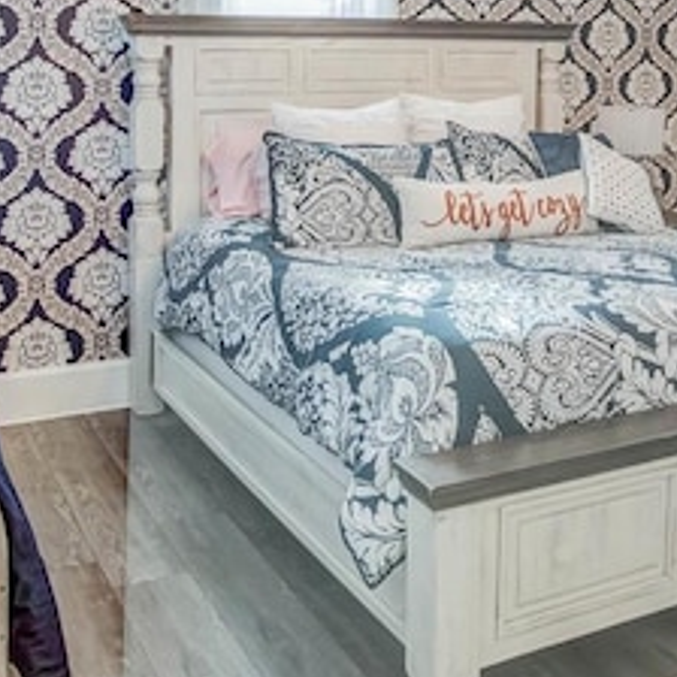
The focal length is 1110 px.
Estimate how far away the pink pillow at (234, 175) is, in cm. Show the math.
Edge pixels: (234, 122), (234, 217)
Actual size ≈ 33.7 cm
Apparent size = 217 − 122 = 95 px
Depth = focal length × actual size / apparent size = 1110 × 33.7 / 95 = 393.8 cm
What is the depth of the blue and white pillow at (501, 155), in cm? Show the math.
Edge pixels: (450, 151), (541, 162)
Actual size ≈ 31.5 cm
Apparent size = √((541 − 450)² + (162 − 151)²) = 92 px
Depth = focal length × actual size / apparent size = 1110 × 31.5 / 92 = 380.1 cm
